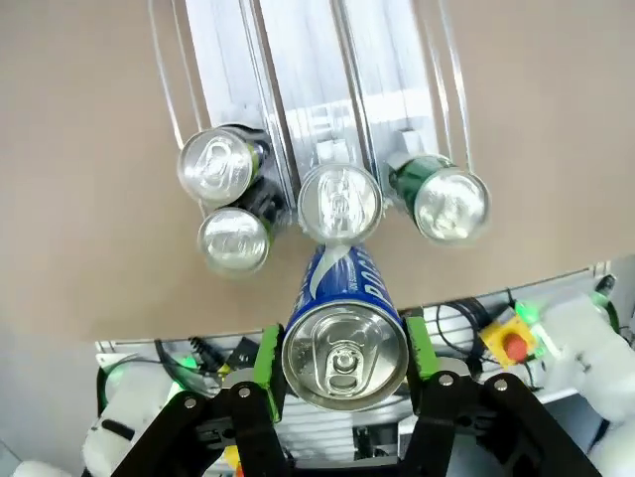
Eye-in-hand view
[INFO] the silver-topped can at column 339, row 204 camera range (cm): 21.3
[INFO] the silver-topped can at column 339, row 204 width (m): 0.050
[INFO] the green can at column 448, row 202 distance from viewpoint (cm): 21.7
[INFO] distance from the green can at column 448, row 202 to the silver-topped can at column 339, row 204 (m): 0.070
